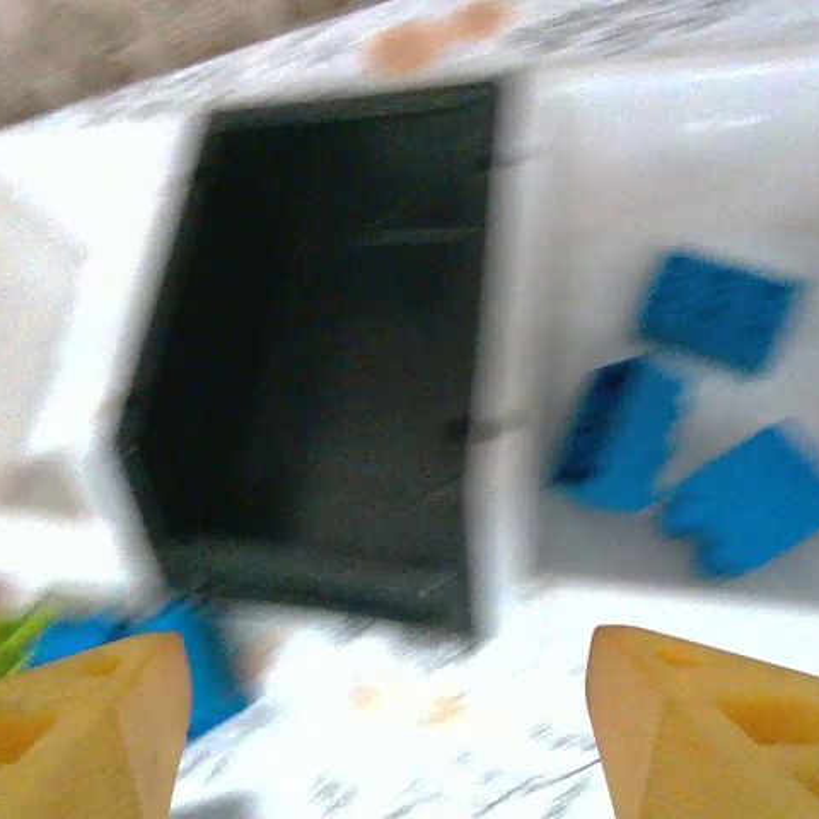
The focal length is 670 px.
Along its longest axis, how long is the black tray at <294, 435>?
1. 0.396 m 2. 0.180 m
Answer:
2.
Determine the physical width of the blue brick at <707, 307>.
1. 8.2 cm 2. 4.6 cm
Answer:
2.
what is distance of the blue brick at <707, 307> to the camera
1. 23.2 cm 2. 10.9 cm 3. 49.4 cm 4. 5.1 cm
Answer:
1.
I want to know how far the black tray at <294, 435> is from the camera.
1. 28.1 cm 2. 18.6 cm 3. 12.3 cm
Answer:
1.
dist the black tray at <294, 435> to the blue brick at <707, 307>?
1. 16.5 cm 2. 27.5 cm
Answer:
1.
